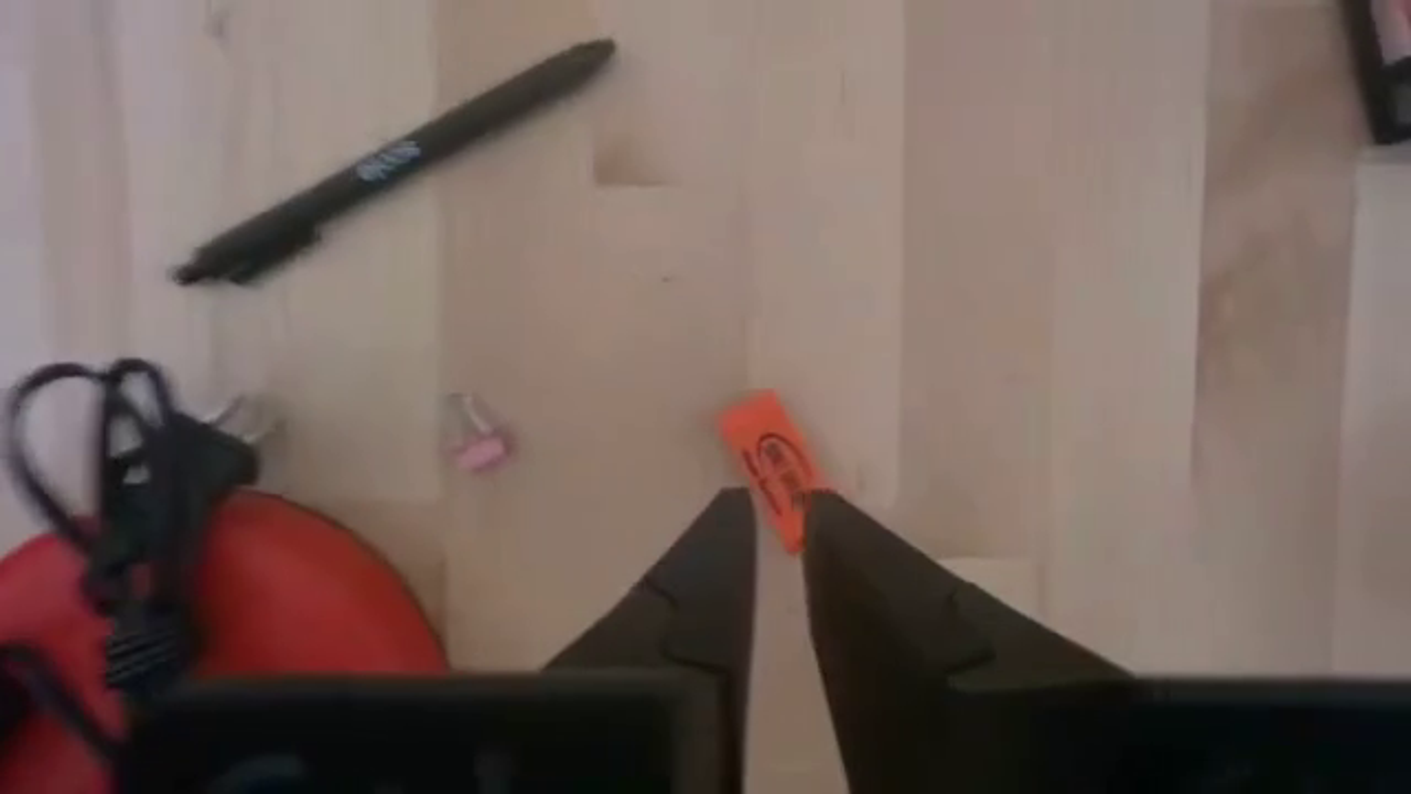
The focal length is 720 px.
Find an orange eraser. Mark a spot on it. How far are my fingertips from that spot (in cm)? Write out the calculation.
Where the fingertips would meet: at (773, 517), depth ≈ 10.9 cm
Orange eraser: at (766, 442), depth ≈ 21.8 cm
Forward = object depth - fingertip depth = 21.8 - 10.9 = 10.9 cm
Right of the fingertips ≈ 0.8 cm
Down from the fingertips ≈ -0.4 cm
Distance = sqrt(forward^2 + right^2 + down^2) = sqrt(10.9^2 + 0.8^2 + (-0.4)^2) = 10.9 cm
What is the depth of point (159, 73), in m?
0.208
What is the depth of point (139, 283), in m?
0.211
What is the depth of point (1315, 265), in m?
0.222
